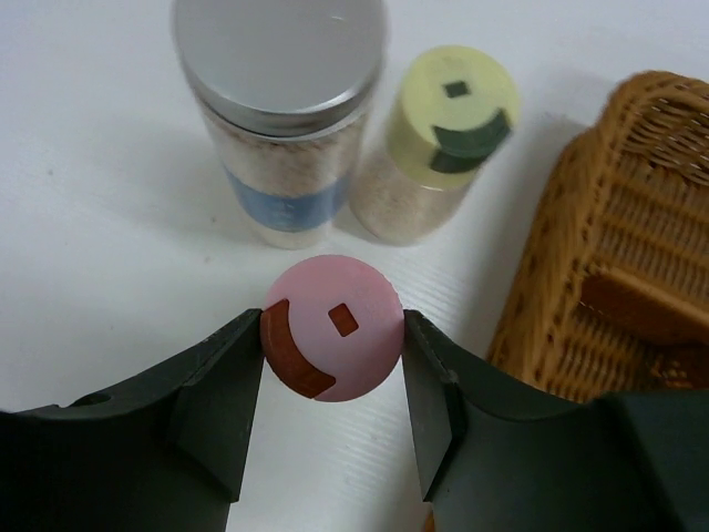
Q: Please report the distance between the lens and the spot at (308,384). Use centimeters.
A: 13.2 centimeters or so.
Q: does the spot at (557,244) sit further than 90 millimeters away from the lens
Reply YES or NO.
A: YES
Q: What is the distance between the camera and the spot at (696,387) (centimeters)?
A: Roughly 22.4 centimeters.
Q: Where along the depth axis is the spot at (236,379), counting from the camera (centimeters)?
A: Looks like 11.6 centimeters.
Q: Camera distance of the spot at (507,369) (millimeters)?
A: Its depth is about 208 millimeters.
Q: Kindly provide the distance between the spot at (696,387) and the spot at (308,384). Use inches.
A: The distance is about 8.6 inches.
